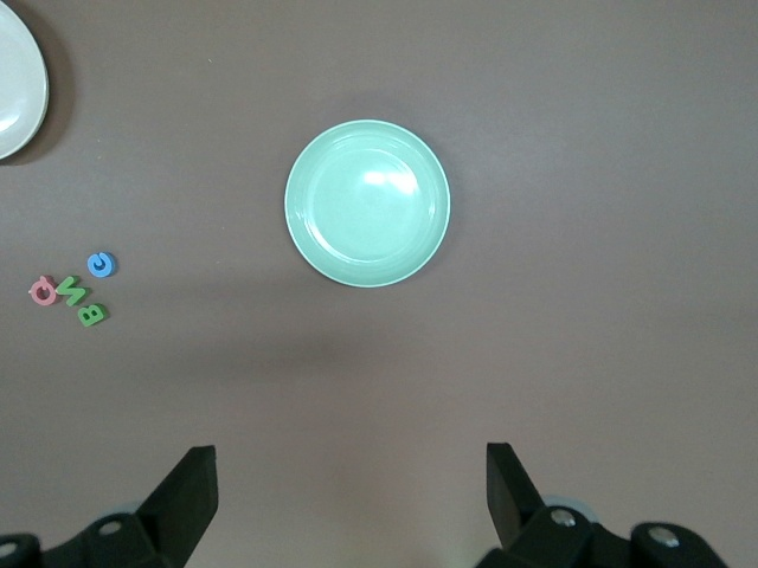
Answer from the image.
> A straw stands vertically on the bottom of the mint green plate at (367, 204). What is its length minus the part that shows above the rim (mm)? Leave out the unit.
20
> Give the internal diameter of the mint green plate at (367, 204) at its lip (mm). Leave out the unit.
186
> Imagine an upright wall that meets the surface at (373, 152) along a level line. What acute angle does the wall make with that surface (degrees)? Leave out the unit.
84
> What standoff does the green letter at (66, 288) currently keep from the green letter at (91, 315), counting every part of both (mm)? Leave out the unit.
9
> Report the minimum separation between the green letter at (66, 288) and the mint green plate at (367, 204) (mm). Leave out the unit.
279
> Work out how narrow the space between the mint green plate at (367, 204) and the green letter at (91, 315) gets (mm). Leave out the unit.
266
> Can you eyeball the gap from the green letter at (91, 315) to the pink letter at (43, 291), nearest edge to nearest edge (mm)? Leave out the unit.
31
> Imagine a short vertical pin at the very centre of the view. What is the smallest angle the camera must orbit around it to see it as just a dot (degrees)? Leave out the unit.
9
